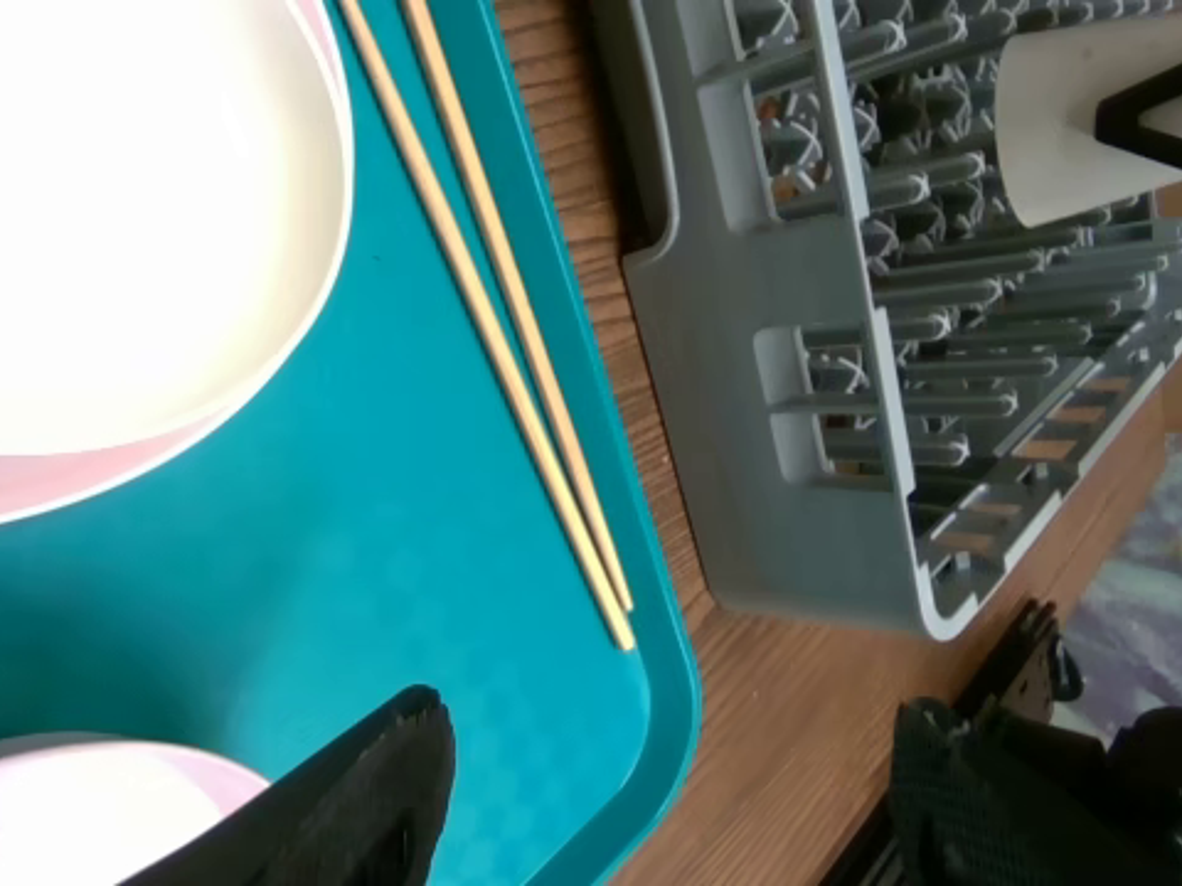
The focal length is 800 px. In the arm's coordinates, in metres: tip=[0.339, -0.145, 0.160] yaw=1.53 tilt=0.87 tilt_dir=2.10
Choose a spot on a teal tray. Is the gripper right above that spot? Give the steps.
Teal tray: at (331, 564)
Where the gripper would land: (232, 552)
Gap right in the image ~ 0.026 m
Gap up in the image ~ -0.006 m
Image right, in the arm's axes = (cos(yaw), sin(yaw)) = (cos(1.53), sin(1.53)) = (0.041, 0.999)
Image up, in the arm's axes = (-sin(yaw), cos(yaw)) = (-0.999, 0.041)
Move = gap right * image right + gap up * image up = 0.026 * (0.041, 0.999) + (-0.006) * (-0.999, 0.041) = (0.007, 0.026) m
Goal = tip + move = (0.339, -0.145) + (0.007, 0.026) = (0.346, -0.119) m
Distance to move = sqrt(0.007**2 + 0.026**2) = 0.027 m
Lined up (within 0.02 m)? 0.027 >= 0.02, so no
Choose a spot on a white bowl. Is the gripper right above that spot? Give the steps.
White bowl: at (121, 151)
Where the gripper would land: (232, 552)
Gap right in the image ~ -0.026 m
Gap up in the image ~ 0.100 m
Image right, in the arm's axes = (cos(yaw), sin(yaw)) = (cos(1.53), sin(1.53)) = (0.041, 0.999)
Image up, in the arm's axes = (-sin(yaw), cos(yaw)) = (-0.999, 0.041)
Move = gap right * image right + gap up * image up = -0.026 * (0.041, 0.999) + 0.100 * (-0.999, 0.041) = (-0.101, -0.022) m
Goal = tip + move = (0.339, -0.145) + (-0.101, -0.022) = (0.238, -0.167) m
Distance to move = sqrt((-0.101)**2 + (-0.022)**2) = 0.103 m
Lined up (within 0.02 m)? 0.103 >= 0.02, so no
